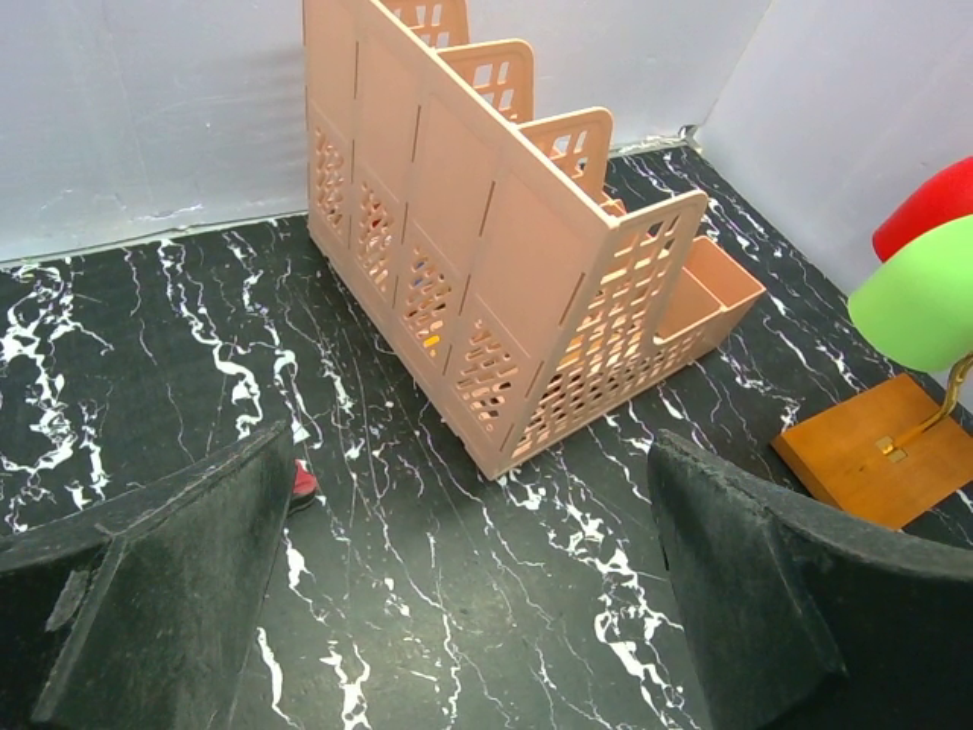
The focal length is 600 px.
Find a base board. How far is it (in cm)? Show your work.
Location: (829, 449)
Endpoints: (846, 401), (919, 515)
Size in pixels = √((919 - 846)² + (515 - 401)²) = 135 px
True size ≈ 12.0 cm
Distance = focal length × true size / size in pixels = 600 × 12.0 / 135 = 53.3 cm
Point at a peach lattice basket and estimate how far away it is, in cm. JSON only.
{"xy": [535, 303], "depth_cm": 34.7}
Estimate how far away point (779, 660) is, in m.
0.083
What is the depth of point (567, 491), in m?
0.498
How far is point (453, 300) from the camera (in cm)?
42.1
